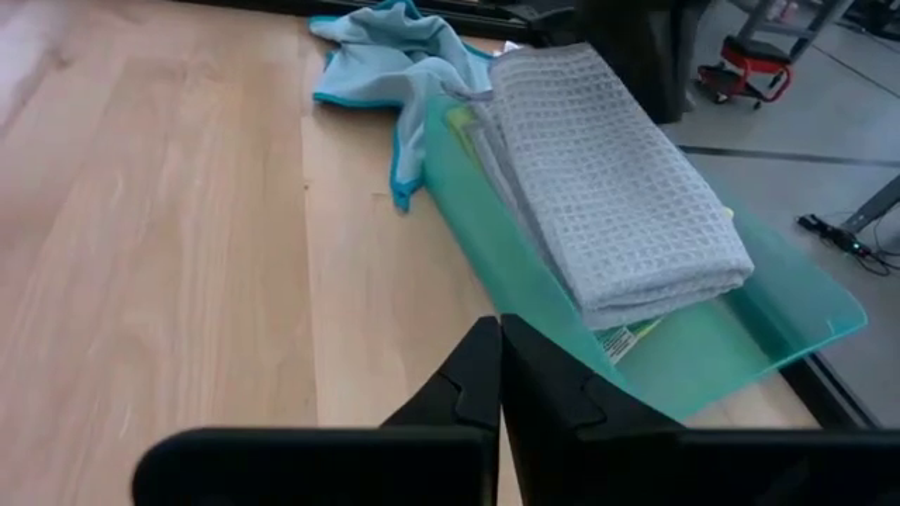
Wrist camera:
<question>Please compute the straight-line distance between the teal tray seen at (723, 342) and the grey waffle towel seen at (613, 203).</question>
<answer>0.14m</answer>
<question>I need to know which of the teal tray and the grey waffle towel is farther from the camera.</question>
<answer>the teal tray</answer>
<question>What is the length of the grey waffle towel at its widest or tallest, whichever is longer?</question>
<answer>0.20m</answer>
